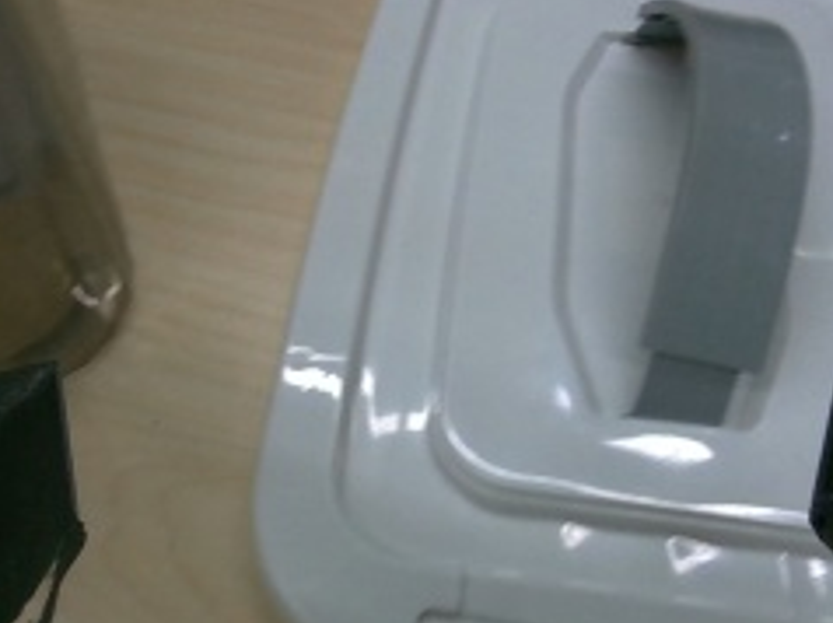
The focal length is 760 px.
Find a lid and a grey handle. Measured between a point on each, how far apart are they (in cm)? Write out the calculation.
Lid: pixel (684, 320), depth ≈ 15.4 cm
Grey handle: pixel (726, 204), depth ≈ 15.0 cm
Offset in the image plane ≈ 2.4 cm
Depth offset = 15.4 - 15.0 = 0.4 cm
Total distance = √(offset in the image plane² + depth offset²) = √(2.4² + 0.4²) = 2.4 cm
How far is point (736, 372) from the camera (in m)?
0.154
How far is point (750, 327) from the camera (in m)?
0.151
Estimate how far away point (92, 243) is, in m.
0.209
